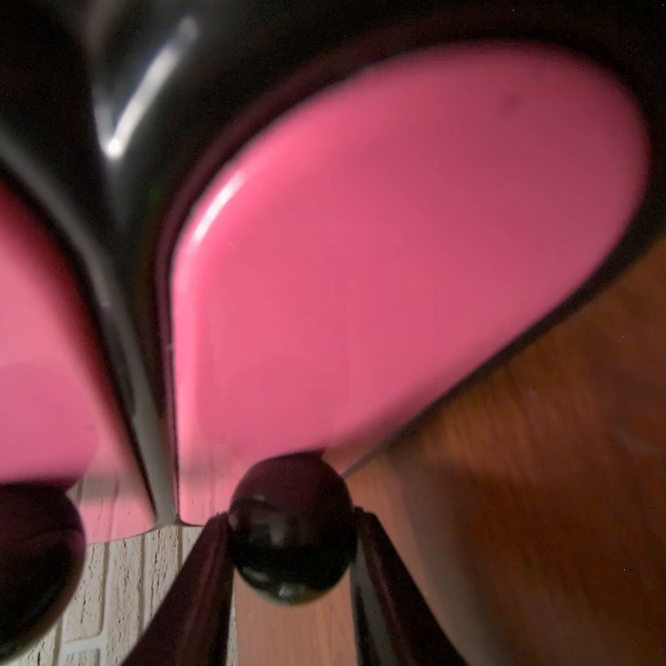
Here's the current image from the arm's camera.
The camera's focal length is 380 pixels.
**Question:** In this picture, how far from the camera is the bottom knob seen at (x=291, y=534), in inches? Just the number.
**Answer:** 3.0

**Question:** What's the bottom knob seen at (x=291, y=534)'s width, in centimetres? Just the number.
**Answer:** 2.7

